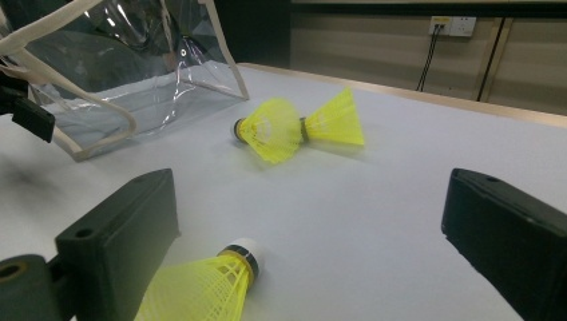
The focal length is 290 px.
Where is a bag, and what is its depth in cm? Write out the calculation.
Position in the image: (125, 63)
Opposite edges: (27, 80), (242, 80)
Size in the image = 242 - 27 = 215 px
Physical size ~ 24.9 cm
Depth = focal length * physical size / size in the image = 290 * 24.9 / 215 = 33.6 cm
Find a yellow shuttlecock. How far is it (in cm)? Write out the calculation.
Position in the image: (268, 130)
Opposite edges: (251, 147), (299, 115)
Size in the image = sqrt((299 - 251)**2 + (147 - 115)**2) = 58 px
Physical size ~ 6.1 cm
Depth = focal length * physical size / size in the image = 290 * 6.1 / 58 = 30.5 cm
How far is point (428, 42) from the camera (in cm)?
133.2
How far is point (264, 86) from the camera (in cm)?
51.4
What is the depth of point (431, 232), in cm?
20.5
